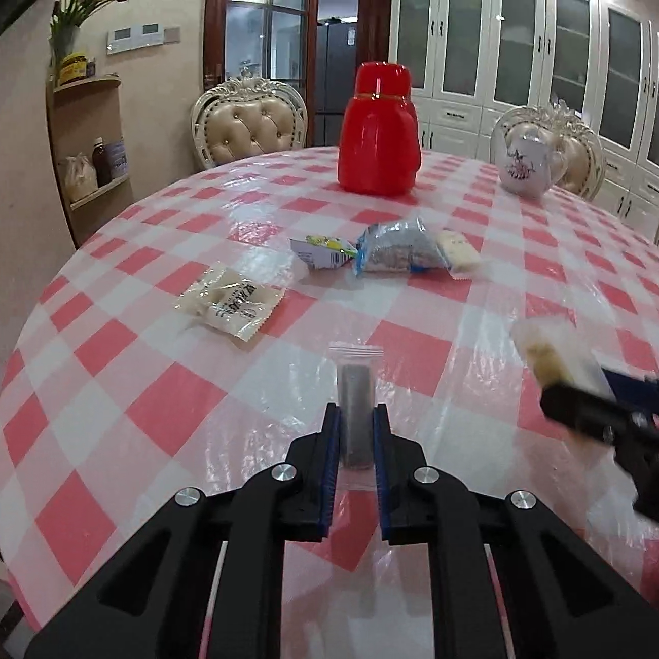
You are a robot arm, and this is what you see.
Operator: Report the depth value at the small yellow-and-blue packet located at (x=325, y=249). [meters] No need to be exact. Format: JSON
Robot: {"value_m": 0.26}
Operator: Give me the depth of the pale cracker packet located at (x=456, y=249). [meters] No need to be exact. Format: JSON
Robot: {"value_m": 0.30}
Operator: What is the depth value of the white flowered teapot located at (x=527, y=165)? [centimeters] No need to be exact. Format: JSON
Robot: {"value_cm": 53}
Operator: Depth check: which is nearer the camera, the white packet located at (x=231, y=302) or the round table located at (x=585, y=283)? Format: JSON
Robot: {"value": "white packet"}
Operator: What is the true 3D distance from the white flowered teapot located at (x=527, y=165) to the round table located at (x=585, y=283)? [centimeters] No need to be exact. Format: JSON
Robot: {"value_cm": 38}
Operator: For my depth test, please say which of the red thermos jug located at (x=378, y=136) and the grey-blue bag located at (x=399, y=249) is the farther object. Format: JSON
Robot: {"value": "red thermos jug"}
